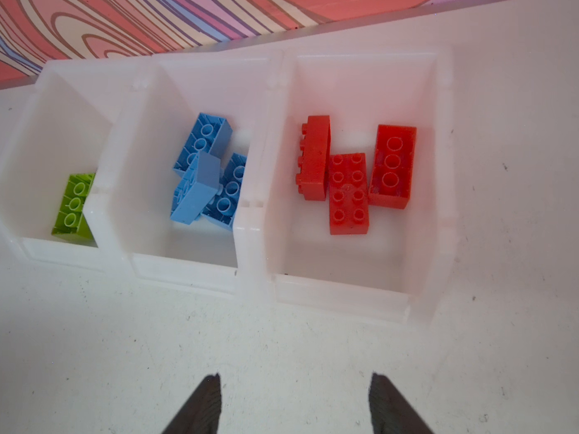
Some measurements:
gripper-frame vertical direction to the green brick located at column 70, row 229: down
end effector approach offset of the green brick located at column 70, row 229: 194 mm
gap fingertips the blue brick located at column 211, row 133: 243 mm
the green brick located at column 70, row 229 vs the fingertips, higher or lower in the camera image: higher
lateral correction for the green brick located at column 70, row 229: 221 mm left
